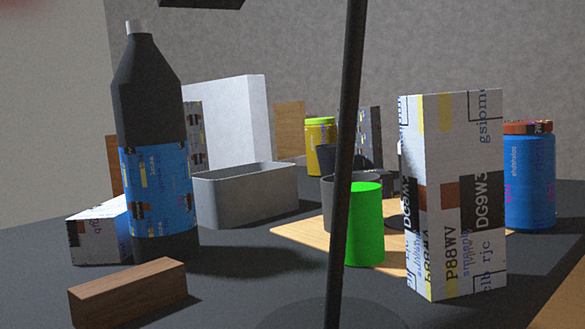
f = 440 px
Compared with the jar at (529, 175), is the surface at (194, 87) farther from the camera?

Yes

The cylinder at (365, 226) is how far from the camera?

490 mm

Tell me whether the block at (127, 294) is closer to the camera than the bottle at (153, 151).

Yes

